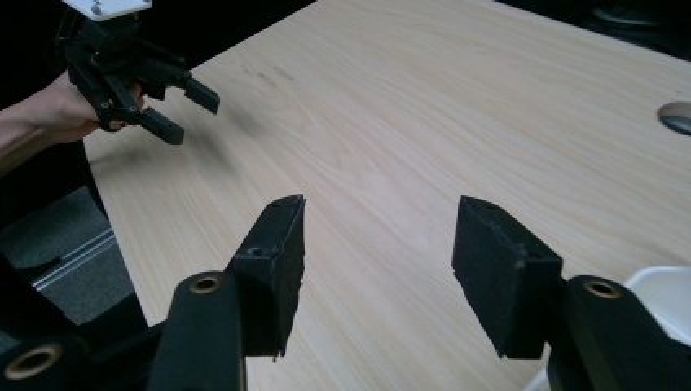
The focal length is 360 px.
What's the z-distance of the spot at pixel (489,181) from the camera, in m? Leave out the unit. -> 0.340
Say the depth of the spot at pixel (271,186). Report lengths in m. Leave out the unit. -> 0.389
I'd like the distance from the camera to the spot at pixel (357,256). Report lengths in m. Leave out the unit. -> 0.320
